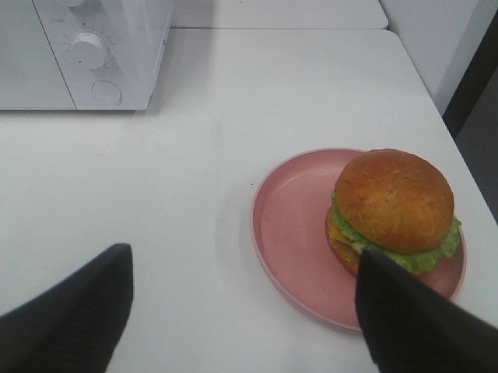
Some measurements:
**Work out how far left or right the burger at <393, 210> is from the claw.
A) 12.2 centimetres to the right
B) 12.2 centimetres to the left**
A

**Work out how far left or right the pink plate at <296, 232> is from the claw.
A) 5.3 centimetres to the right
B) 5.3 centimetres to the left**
A

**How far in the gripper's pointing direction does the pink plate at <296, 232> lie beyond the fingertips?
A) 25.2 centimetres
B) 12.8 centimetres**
A

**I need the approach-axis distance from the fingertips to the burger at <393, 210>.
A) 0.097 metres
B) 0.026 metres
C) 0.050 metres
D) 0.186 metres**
D

